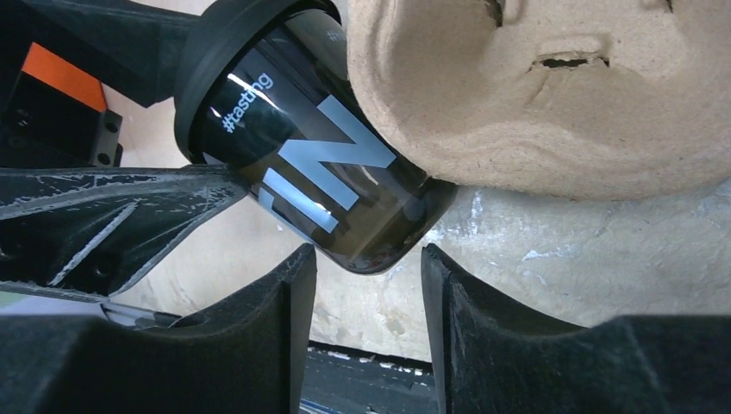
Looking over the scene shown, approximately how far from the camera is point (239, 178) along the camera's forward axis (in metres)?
0.134

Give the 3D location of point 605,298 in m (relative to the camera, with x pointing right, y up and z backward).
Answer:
(0.096, -0.035, -0.153)

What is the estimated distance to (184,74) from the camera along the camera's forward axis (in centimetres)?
12.9

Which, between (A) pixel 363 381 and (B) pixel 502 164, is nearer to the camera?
(B) pixel 502 164

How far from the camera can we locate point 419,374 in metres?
0.235

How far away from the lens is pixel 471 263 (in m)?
0.186

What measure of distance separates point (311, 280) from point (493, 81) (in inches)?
3.68

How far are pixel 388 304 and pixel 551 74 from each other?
0.163m

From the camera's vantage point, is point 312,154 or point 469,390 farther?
point 312,154

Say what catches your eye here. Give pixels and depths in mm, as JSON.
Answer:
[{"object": "cup", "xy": [319, 164], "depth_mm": 126}]

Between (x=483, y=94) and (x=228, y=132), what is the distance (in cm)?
8.7

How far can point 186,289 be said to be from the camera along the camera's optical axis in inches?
16.56

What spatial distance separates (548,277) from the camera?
0.165 m

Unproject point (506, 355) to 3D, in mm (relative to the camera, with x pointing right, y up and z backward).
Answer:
(20, -21, -55)

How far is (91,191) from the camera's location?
11.6cm

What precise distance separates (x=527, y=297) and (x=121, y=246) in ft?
0.566

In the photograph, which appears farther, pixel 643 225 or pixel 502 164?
pixel 643 225

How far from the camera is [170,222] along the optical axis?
135 mm
